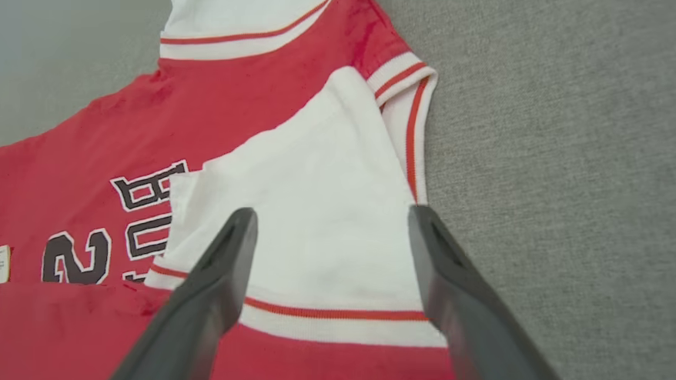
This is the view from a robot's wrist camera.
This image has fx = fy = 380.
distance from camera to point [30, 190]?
Estimated at 318 millimetres.
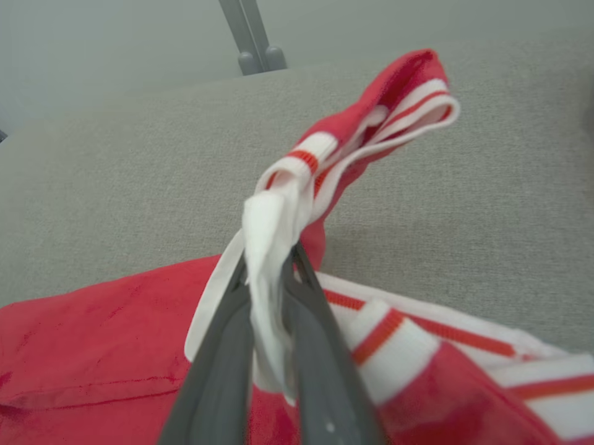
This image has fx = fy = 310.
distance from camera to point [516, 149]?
Estimated at 246 millimetres.
